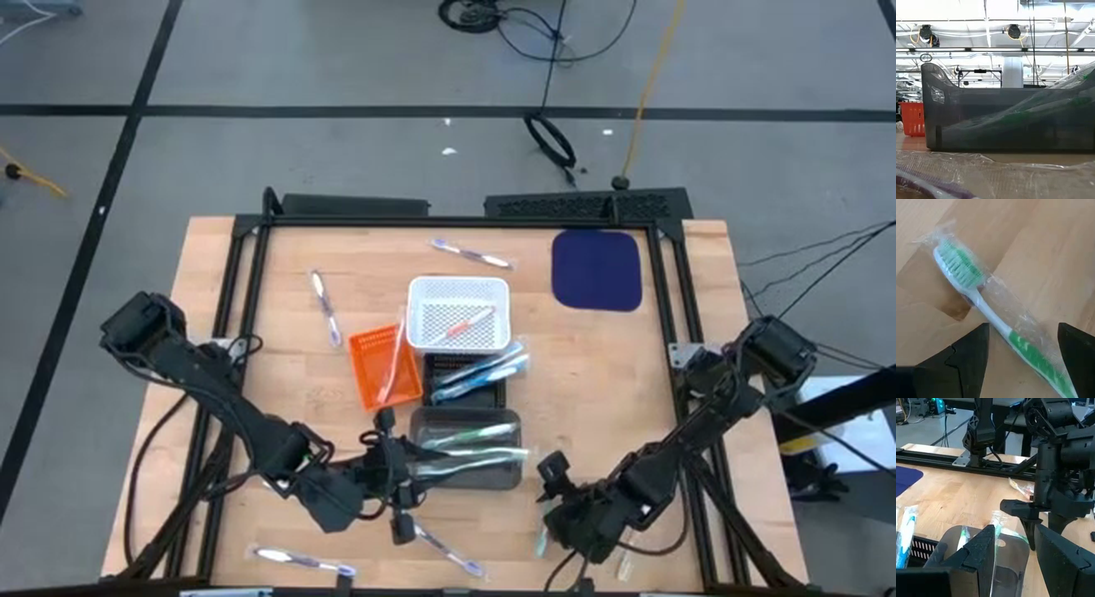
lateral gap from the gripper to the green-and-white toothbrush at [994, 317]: 1.7 centimetres left
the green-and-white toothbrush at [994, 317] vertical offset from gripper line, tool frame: 0.8 centimetres up
